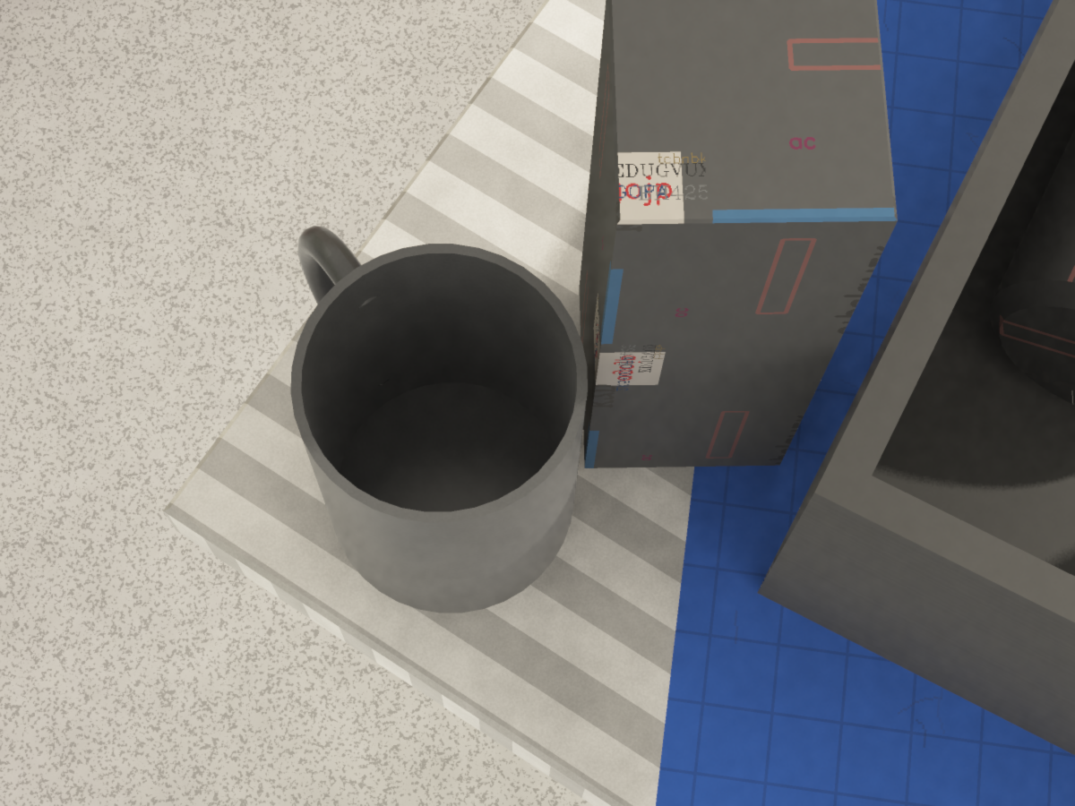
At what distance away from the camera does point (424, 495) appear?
60.6 cm

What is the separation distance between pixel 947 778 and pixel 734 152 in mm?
251

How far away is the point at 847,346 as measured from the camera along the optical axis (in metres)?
0.630

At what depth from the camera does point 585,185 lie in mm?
650

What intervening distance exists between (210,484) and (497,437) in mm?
99

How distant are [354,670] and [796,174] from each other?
99.9 cm

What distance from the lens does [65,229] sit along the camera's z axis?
1491 mm

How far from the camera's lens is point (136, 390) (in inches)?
56.91

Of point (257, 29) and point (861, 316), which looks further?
point (257, 29)

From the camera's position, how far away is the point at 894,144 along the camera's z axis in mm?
656

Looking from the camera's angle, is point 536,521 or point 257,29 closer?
point 536,521

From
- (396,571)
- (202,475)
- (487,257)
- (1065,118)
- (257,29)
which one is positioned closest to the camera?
(487,257)

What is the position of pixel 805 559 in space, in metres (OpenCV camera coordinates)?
(0.081, 0.047, 0.543)

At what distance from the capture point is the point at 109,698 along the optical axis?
1.364 m

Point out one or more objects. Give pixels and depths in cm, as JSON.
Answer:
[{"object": "box", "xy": [726, 222], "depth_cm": 42.7}]

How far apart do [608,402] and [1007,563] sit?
0.132 m

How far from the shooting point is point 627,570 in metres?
0.603

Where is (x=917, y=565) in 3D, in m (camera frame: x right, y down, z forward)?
(0.106, 0.045, 0.498)
